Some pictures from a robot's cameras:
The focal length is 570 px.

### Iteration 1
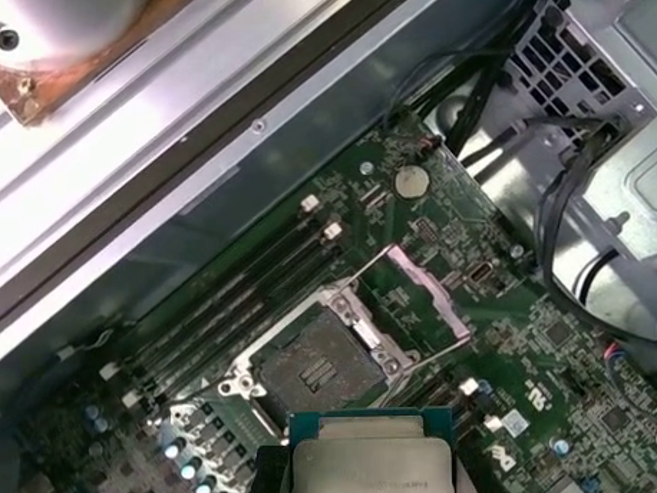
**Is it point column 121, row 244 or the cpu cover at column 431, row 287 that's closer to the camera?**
Point column 121, row 244


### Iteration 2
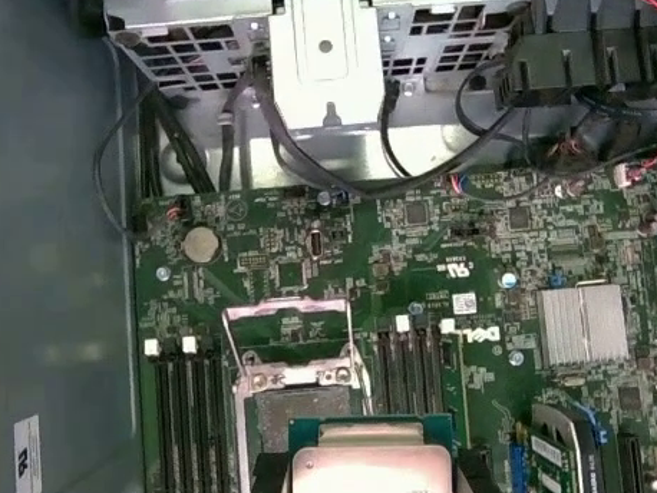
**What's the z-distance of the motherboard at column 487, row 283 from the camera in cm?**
Around 32.0cm

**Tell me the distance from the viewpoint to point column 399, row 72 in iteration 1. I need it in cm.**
Around 27.1cm


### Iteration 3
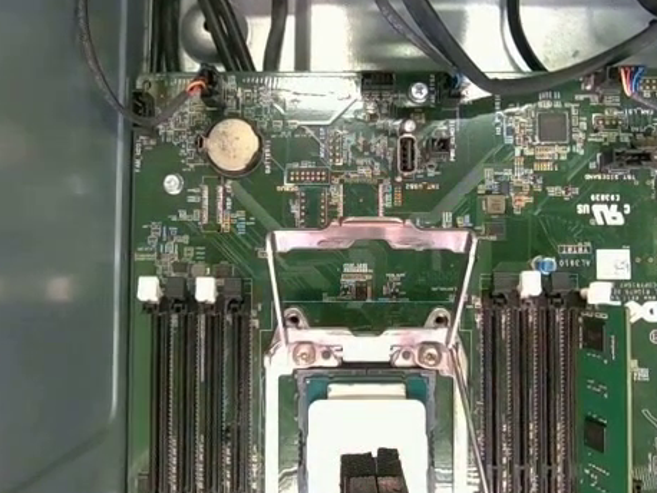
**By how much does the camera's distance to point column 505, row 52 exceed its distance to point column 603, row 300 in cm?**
Around 4.0cm

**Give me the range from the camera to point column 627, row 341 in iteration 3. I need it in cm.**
Around 18.1cm

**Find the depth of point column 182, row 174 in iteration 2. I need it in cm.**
Around 34.6cm

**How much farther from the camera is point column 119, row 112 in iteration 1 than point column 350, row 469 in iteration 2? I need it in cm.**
22.2cm

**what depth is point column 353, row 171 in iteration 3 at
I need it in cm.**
Around 21.9cm

